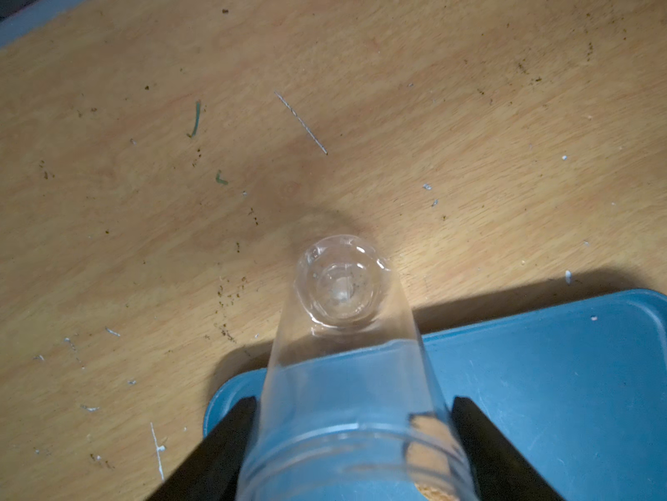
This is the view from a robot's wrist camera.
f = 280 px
1. How far back from the lens is the point at [619, 304]?
16.7 cm.
2. distance camera the point at [656, 386]
16.5 cm.
3. How far is the point at [323, 19] to the point at [637, 106]?
21.3 cm.
